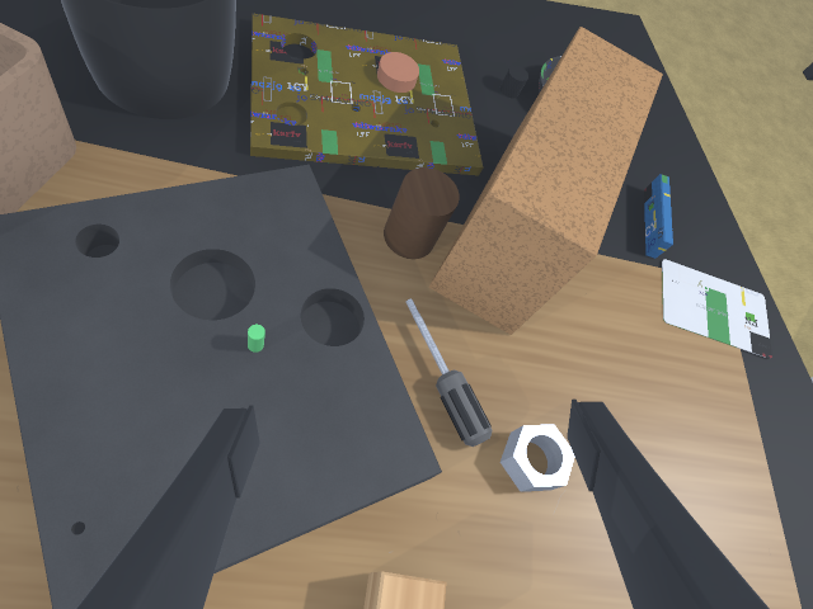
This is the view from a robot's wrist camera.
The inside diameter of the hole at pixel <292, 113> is 0.020 m.
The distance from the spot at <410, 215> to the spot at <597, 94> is 0.125 m.
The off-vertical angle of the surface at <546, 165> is 90°.
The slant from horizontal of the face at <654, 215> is 90°.
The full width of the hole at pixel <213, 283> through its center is 0.041 m.
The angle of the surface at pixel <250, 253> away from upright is 90°.
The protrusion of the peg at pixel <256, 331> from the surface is 0.016 m.
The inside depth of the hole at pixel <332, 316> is 0.016 m.
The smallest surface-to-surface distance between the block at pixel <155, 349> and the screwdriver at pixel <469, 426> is 0.021 m.
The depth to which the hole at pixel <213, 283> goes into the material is 0.014 m.
